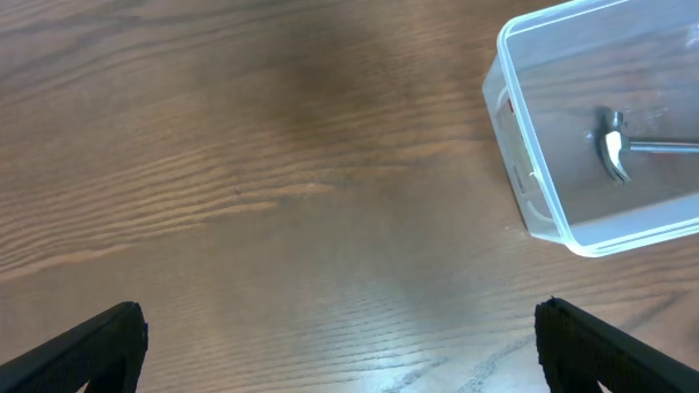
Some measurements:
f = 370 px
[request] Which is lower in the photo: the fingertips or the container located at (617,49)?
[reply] the fingertips
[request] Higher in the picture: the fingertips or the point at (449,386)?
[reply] the fingertips
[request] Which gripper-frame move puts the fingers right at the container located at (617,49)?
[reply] 0.265 m right; 0.032 m up; 0.324 m forward
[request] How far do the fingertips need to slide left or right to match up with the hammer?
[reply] 0.255 m right
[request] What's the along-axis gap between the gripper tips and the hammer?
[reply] 0.268 m
